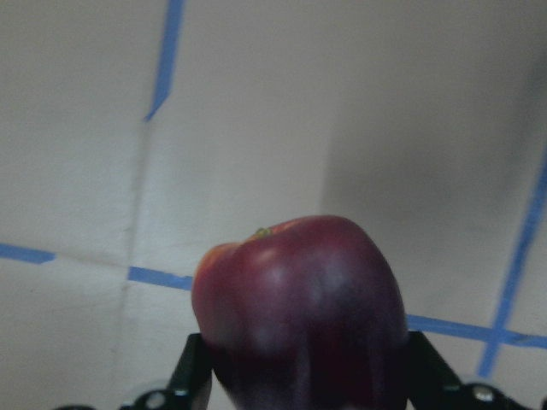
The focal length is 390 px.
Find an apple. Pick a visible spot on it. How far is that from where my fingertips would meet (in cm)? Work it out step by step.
Where the fingertips would meet: at (305, 350), depth ~ 16.0 cm
Apple: at (299, 309), depth ~ 12.4 cm
Ahead = object depth - fingertip depth = 12.4 - 16.0 = -3.6 cm
Right of the fingertips ~ -0.4 cm
Down from the fingertips ~ -2.6 cm
Total distance = sqrt(ahead**2 + right**2 + down**2) = sqrt((-3.6)**2 + (-0.4)**2 + (-2.6)**2) = 4.5 cm
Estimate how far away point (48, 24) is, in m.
0.24
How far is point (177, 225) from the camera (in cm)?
25.5
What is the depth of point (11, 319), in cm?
27.2
